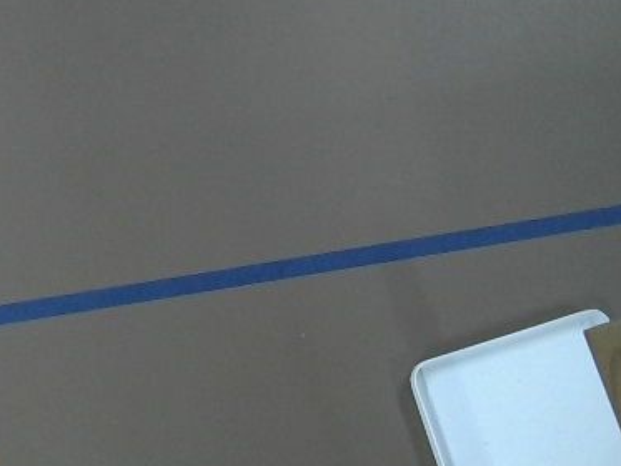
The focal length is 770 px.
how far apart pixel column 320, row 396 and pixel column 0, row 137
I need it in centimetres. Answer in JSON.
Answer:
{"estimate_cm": 20.9}
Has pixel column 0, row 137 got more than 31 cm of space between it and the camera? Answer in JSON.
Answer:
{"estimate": true}
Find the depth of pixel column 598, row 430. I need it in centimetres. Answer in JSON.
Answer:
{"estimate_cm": 39.9}
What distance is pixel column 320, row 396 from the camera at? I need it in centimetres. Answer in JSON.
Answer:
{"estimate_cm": 38.3}
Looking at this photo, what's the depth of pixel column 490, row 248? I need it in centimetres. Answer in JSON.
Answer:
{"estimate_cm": 41.1}
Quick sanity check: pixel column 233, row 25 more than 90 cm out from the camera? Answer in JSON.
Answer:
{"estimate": false}
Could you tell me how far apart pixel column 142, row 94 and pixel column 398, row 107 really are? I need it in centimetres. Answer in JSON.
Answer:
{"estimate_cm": 13.5}
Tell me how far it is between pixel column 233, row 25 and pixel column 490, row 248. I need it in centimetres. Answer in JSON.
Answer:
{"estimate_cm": 17.8}
